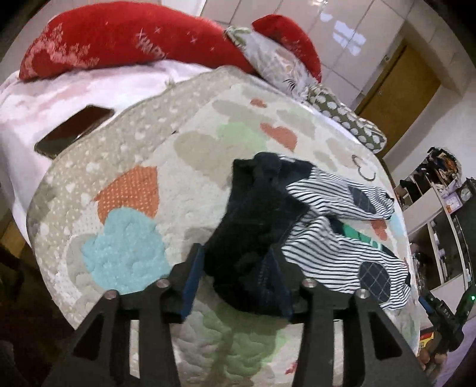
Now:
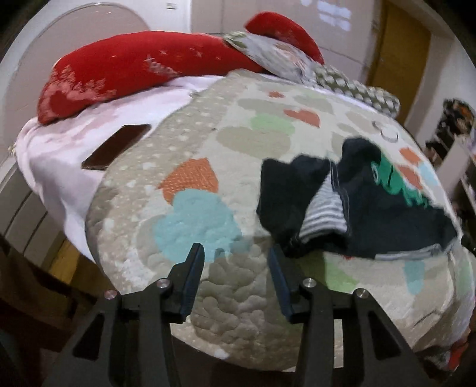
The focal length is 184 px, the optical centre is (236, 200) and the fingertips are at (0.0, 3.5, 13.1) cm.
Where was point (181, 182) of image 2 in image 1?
[119, 197]
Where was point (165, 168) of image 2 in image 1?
[107, 174]
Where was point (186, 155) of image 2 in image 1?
[135, 159]
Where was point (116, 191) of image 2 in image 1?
[54, 193]
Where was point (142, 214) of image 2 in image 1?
[74, 227]
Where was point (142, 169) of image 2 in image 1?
[85, 171]
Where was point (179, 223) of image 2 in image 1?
[108, 247]
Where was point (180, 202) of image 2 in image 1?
[113, 222]
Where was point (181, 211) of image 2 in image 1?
[112, 234]
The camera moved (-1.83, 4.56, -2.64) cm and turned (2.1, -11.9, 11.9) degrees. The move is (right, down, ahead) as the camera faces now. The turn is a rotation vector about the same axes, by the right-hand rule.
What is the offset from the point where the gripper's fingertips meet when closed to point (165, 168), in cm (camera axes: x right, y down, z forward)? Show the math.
In image 1: (107, 174)
Lens distortion: large, but it has little effect on this depth
Without the rotation = (107, 174) rotated by (-2.1, 11.9, -11.9) degrees = (156, 204)
Parallax in y = 204 - 168 = 36 px
Pixels from centre = 204 - 200 = 4 px
Depth = (focal length · move down - pixels from centre · move ahead) / parallax = (184 · 4.56 - 4 · (-2.64)) / 36 = (839.04 - (-10.56)) / 36 = 849.6 / 36 = 23.6 cm
Right of the camera ≈ -9.7 cm
Down from the camera ≈ -4.4 cm
From the fingertips = (right, down, depth) - fingertips = (-9.7, -4.4, 23.6) - (0.0, 3.5, 13.1) = (-9.7, -7.9, 10.5) cm
Is that point where the fingertips would close? no
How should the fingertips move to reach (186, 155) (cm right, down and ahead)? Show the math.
In image 1: (135, 159)
Lens distortion: large, but it has little effect on this depth
Without the rotation = (135, 159) rotated by (-2.1, 11.9, -11.9) degrees = (176, 185)
Parallax in y = 185 - 155 = 30 px
Pixels from centre = 185 - 200 = -15 px
Depth = (focal length · move down - pixels from centre · move ahead) / parallax = (184 · 4.56 - (-15) · (-2.64)) / 30 = (839.04 - 39.6) / 30 = 799.44 / 30 = 26.6 cm
Right of the camera ≈ -7.6 cm
Down from the camera ≈ -6.8 cm
From the fingertips = (right, down, depth) - fingertips = (-7.6, -6.8, 26.6) - (0.0, 3.5, 13.1) = (-7.6, -10.3, 13.5) cm
Is that point where the fingertips would close? no
